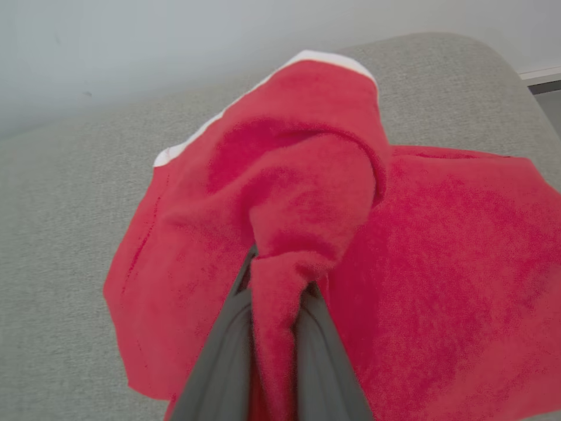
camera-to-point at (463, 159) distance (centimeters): 20.6
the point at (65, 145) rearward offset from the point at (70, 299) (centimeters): 9.0
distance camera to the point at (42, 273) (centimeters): 23.3
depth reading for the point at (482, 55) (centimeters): 27.5
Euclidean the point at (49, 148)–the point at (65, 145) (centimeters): 2.2
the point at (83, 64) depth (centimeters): 39.4
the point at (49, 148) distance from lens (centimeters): 31.2
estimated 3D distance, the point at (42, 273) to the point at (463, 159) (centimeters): 34.3
